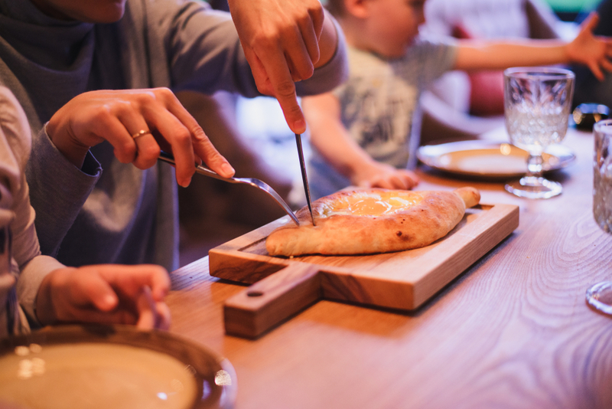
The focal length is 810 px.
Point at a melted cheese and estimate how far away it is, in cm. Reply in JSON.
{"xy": [371, 204], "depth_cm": 92.3}
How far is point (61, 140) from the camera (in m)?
0.836
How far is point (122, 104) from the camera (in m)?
0.774
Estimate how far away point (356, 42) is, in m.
1.649
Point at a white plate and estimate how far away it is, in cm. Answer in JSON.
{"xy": [489, 159], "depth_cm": 127.5}
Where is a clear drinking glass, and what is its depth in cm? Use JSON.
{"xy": [537, 122], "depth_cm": 110.3}
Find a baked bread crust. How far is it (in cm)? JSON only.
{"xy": [372, 226], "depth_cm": 82.6}
